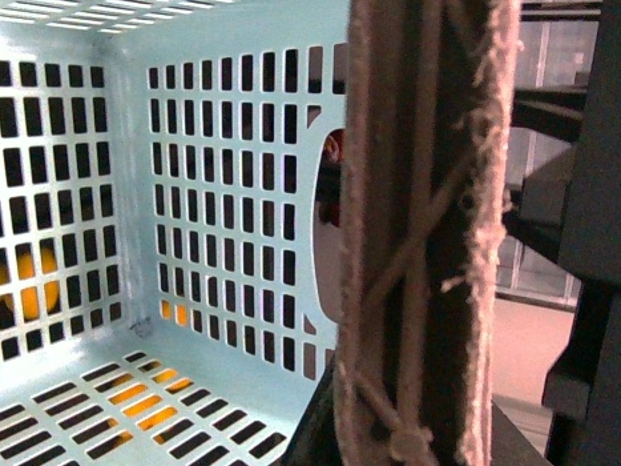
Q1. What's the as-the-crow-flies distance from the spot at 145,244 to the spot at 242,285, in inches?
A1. 3.4 inches

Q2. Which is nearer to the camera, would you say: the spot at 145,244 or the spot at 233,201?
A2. The spot at 233,201

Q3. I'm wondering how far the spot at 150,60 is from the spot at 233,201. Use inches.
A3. 4.0 inches

